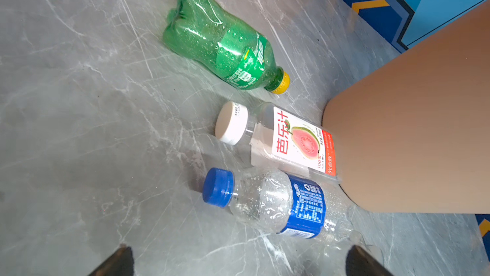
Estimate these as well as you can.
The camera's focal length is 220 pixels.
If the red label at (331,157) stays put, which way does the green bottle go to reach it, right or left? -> Right
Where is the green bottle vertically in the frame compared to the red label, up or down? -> Up
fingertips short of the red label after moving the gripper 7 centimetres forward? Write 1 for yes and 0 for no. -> 1
